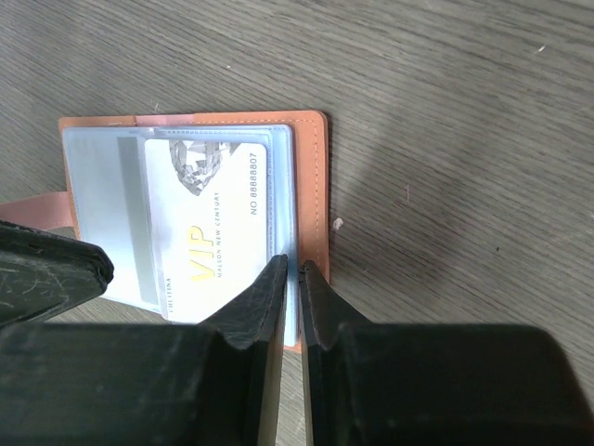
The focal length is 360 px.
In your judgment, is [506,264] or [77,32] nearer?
[506,264]

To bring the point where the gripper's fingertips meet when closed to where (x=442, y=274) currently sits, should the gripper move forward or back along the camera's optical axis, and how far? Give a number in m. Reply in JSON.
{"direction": "back", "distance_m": 0.020}

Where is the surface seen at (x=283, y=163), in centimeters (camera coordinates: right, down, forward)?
(-0.6, -2.2, 13.8)

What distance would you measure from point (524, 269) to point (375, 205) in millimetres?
53

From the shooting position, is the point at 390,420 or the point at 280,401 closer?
the point at 390,420

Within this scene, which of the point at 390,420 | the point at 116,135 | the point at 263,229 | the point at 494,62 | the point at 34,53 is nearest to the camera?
the point at 390,420

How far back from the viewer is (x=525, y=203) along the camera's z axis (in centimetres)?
11.2

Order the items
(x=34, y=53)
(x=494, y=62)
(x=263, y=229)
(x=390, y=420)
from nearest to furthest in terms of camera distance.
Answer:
(x=390, y=420)
(x=494, y=62)
(x=263, y=229)
(x=34, y=53)

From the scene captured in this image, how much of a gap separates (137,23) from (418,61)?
4.97 inches

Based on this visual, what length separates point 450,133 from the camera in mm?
117

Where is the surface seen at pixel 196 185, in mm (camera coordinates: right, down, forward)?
(-43, -16, 154)

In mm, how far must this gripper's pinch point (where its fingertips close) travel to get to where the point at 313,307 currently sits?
58

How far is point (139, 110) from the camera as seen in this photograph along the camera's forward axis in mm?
174

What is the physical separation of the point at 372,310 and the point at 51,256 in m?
0.120

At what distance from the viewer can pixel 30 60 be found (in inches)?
7.95

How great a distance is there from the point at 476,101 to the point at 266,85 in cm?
7.6

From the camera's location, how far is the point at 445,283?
0.425 ft

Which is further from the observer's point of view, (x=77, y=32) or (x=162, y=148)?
(x=77, y=32)

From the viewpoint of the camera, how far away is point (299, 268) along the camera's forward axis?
0.490 feet

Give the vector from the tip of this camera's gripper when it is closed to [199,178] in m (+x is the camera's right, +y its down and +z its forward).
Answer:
(-0.039, -0.036, 0.004)

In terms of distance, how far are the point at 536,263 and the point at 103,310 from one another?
9.23 inches

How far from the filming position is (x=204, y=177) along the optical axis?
15.2 cm

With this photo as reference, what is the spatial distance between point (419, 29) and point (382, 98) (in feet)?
0.075

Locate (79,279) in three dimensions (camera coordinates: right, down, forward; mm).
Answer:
(-80, 21, 132)

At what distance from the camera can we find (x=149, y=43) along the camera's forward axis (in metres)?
0.162

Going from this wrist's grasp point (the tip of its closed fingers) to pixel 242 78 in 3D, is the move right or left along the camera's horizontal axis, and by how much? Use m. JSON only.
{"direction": "left", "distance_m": 0.020}

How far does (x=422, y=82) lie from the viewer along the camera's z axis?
0.117m
